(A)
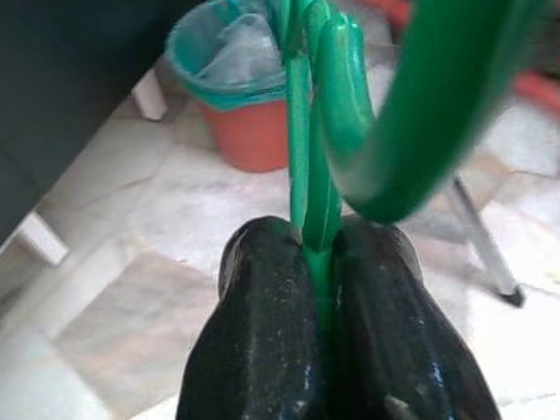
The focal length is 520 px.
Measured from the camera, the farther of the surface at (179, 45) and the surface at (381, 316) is the surface at (179, 45).
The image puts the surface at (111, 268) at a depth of 94.4cm.
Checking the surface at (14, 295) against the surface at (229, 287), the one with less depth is the surface at (229, 287).
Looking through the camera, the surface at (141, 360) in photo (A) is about 84.3cm away.
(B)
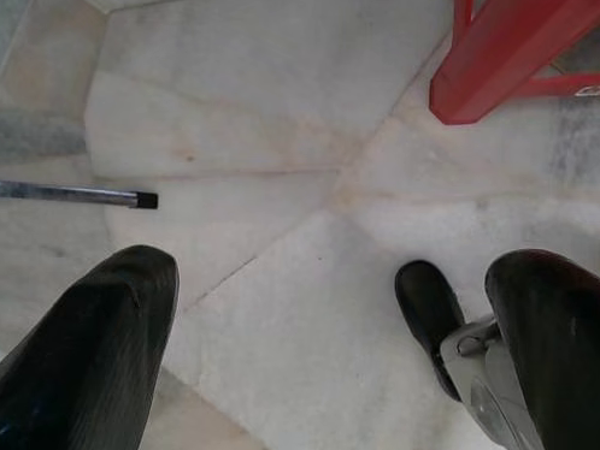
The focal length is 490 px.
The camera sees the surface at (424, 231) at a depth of 65.5cm.
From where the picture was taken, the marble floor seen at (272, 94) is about 67.5cm away.
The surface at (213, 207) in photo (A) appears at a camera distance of 99.9cm.
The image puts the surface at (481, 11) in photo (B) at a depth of 47.8cm.
